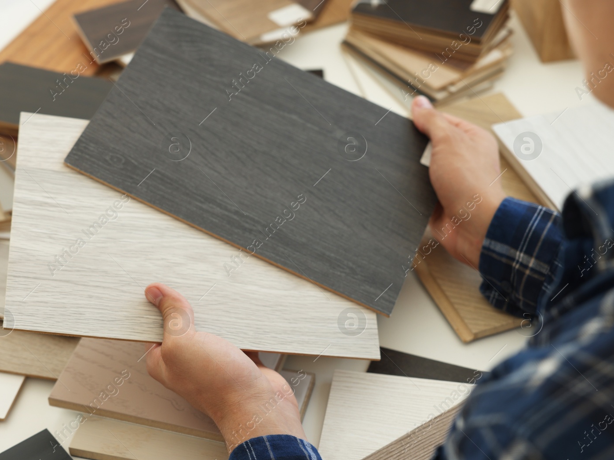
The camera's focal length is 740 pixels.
**The dark gray wood sample @ x=265, y=160: how long?
A: 37.0 in
B: 6.1 in
C: 20.3 in
D: 11.2 in**
D: 11.2 in

**Quick check: width of the dark gray wood sample @ x=265, y=160?
A: 7.0 in
B: 2.2 in
C: 3.9 in**
A: 7.0 in

**The dark gray wood sample @ x=265, y=160 and the wooden flooring sample @ x=147, y=259: distance?
A: 9.0 in
B: 5.2 in**
B: 5.2 in

**what is distance of the shirt sleeve @ x=520, y=256 to the camera
A: 11.3 in
B: 5.4 in
C: 2.6 in
D: 23.7 in**
D: 23.7 in

